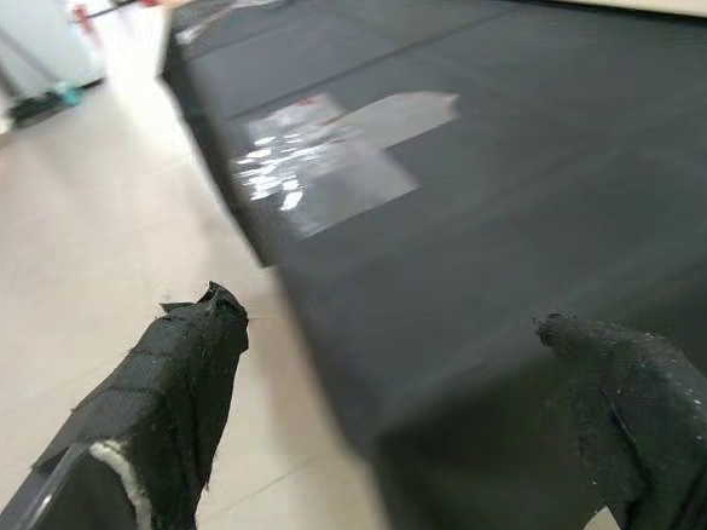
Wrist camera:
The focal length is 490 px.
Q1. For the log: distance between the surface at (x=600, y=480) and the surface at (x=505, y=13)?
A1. approx. 35.6 centimetres

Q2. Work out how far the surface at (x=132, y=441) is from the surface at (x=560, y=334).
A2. approx. 7.7 centimetres

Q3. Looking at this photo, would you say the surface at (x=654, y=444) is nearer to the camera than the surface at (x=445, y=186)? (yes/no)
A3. yes

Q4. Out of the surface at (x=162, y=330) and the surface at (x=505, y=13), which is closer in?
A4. the surface at (x=162, y=330)

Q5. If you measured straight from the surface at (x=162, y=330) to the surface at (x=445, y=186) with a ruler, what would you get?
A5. approx. 16.1 centimetres

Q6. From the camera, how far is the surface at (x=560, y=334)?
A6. approx. 9.7 centimetres

